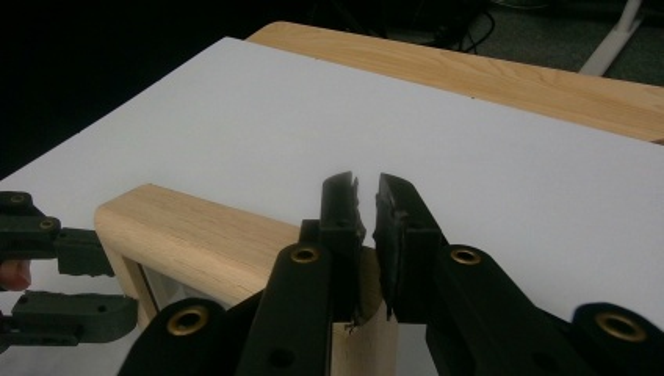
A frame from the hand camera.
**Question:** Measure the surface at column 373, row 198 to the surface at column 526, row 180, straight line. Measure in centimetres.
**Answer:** 11 cm

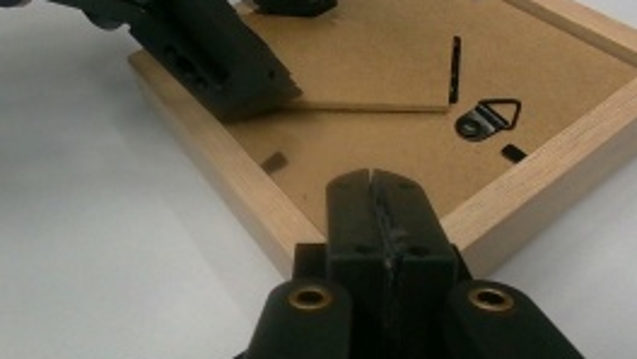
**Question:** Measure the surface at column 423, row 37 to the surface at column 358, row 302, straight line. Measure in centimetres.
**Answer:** 11 cm

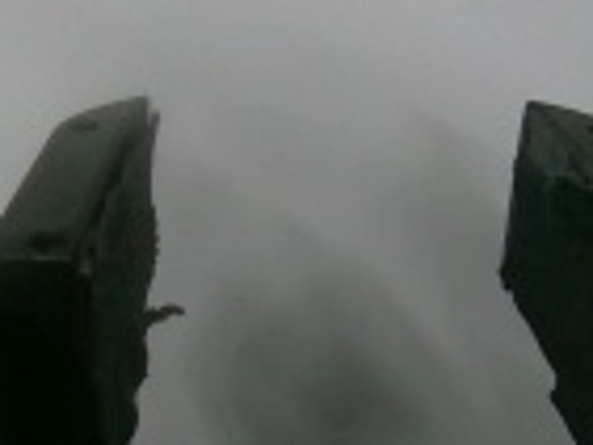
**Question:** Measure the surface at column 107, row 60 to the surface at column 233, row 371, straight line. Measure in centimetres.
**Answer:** 5 cm

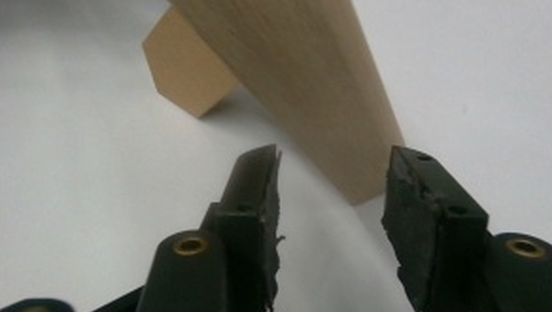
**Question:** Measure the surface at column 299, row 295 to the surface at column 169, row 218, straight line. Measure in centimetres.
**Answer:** 6 cm

